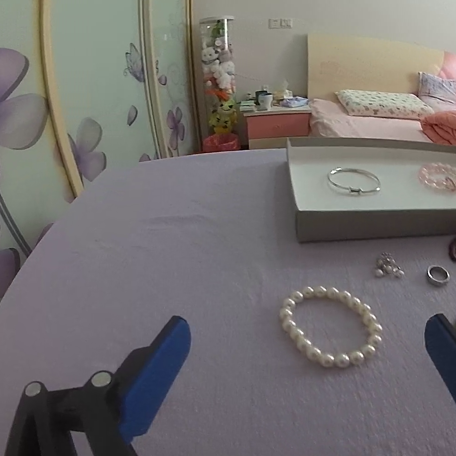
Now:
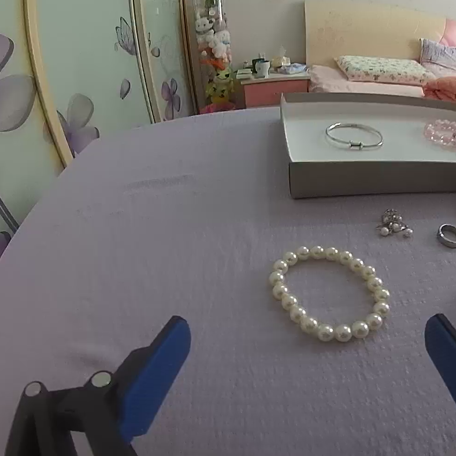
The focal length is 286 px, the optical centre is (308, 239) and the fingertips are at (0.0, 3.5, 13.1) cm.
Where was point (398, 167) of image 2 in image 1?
[392, 216]
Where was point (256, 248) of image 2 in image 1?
[266, 286]
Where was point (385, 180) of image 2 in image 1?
[380, 227]
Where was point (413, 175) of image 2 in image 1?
[406, 222]
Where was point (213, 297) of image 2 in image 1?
[231, 328]
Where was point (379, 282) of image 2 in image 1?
[373, 318]
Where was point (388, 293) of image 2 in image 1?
[381, 327]
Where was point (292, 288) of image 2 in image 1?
[298, 322]
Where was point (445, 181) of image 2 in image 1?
[435, 225]
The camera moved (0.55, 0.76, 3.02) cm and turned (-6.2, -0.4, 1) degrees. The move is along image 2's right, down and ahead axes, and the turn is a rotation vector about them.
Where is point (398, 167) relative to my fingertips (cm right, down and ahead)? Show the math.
In image 1: (392, 216)
Lens distortion: too large to triangulate
Depth ≈ 22.2 cm
Right of the camera ≈ 7.4 cm
Down from the camera ≈ -5.9 cm
From the fingertips = (right, down, depth) − fingertips = (7.4, -5.9, 22.2) − (0.0, 3.5, 13.1) = (7.4, -9.4, 9.1) cm
Would closing now pinch that exact spot? no
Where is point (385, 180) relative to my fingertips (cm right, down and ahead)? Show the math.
In image 1: (380, 227)
Lens distortion: too large to triangulate
Depth ≈ 23.0 cm
Right of the camera ≈ 6.4 cm
Down from the camera ≈ -5.0 cm
From the fingertips = (right, down, depth) − fingertips = (6.4, -5.0, 23.0) − (0.0, 3.5, 13.1) = (6.4, -8.5, 9.9) cm
Would closing now pinch that exact spot? no
